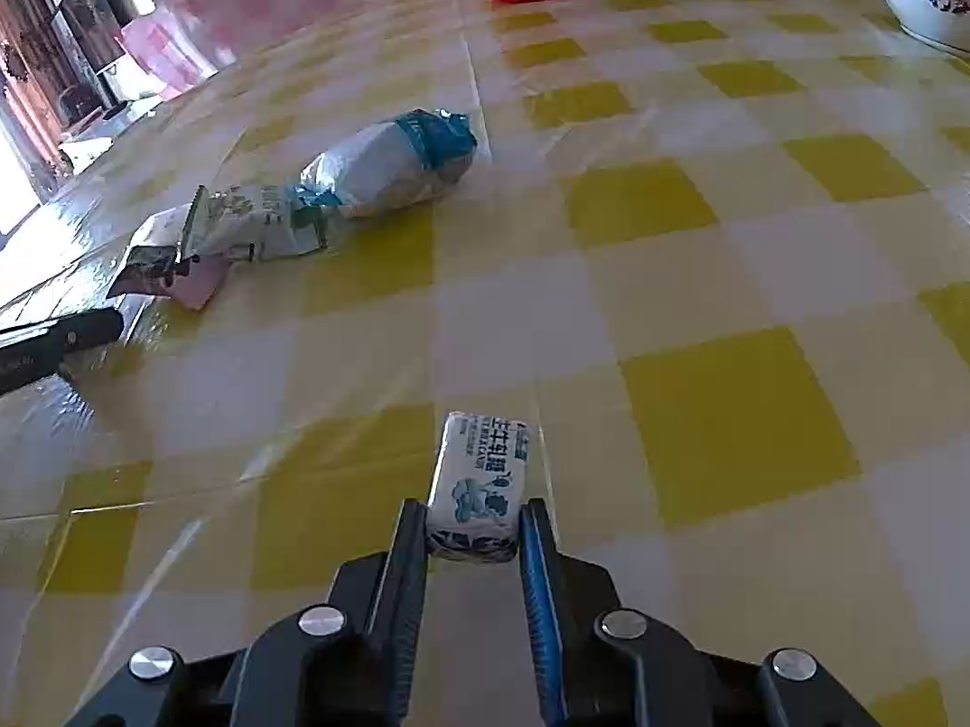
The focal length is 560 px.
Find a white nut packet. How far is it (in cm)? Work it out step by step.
Position in the image: (472, 512)
Opposite edges: (433, 482), (521, 493)
Apparent size = sqrt((521 - 433)^2 + (493 - 482)^2) = 89 px
Actual size: about 1.9 cm
Distance from the camera = focal length * actual size / apparent size = 560 * 1.9 / 89 = 12.0 cm
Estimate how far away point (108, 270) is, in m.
0.31
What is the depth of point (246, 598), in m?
0.14
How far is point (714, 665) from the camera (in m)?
0.07
